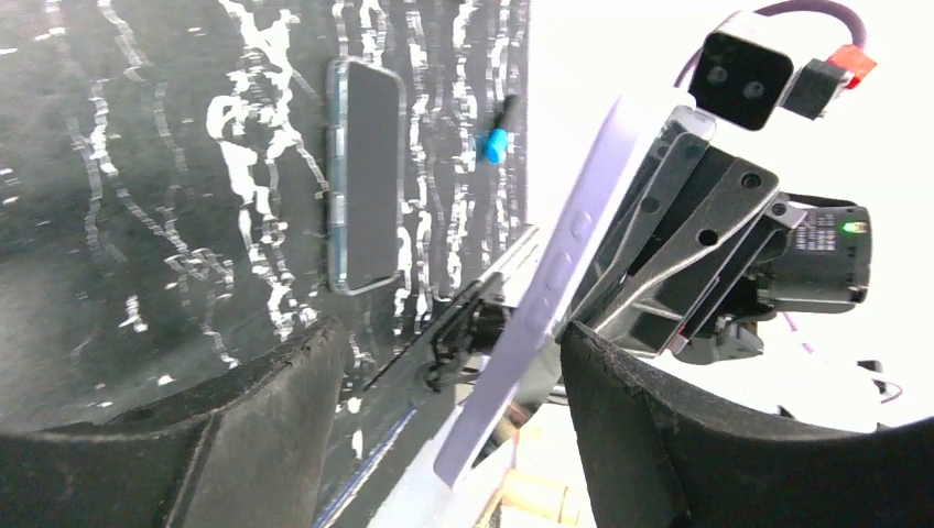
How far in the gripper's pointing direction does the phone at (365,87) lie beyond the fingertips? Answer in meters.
Looks like 0.20 m.
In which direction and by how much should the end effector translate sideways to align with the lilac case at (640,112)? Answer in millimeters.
That's 47 mm right.
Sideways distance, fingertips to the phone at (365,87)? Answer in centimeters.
Close to 6 cm left.
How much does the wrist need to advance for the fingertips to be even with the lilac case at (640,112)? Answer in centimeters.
About 2 cm, forward only.
